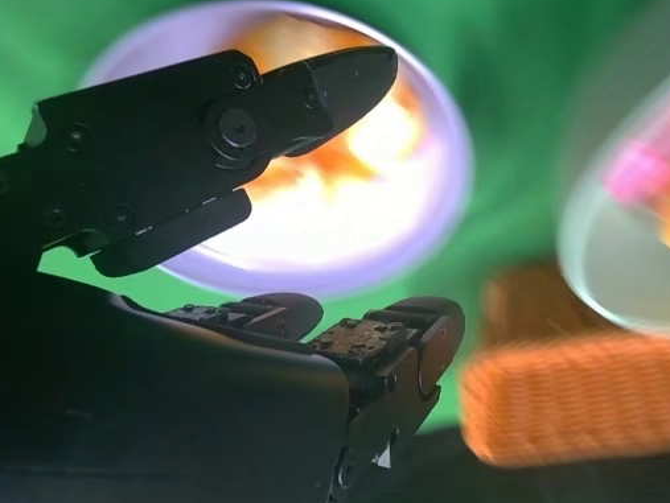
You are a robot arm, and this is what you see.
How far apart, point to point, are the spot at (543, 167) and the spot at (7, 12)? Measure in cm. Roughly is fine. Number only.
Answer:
27
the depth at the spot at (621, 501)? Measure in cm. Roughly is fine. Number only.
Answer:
73
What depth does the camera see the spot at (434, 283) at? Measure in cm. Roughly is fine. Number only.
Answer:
37
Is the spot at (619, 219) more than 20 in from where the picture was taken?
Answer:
No.
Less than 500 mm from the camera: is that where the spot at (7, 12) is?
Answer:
Yes.
